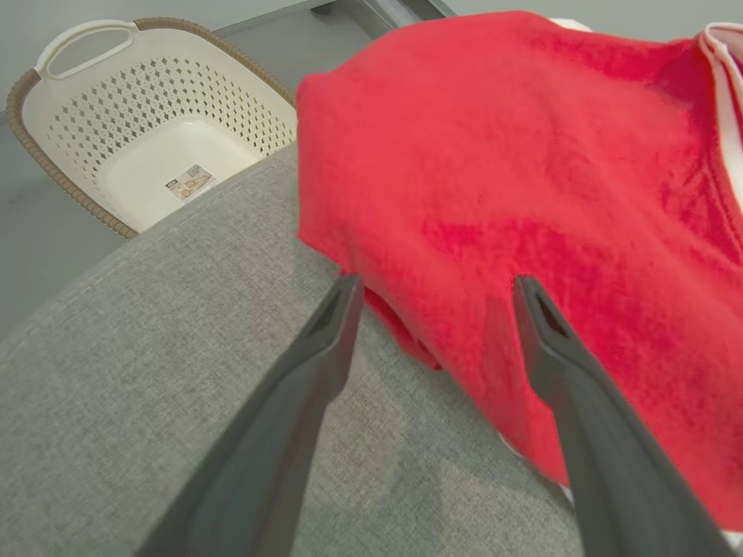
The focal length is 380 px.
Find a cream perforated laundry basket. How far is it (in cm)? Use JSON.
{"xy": [163, 100], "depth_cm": 49.7}
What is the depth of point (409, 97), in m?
0.157
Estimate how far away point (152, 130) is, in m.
0.508
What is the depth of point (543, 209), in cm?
13.3
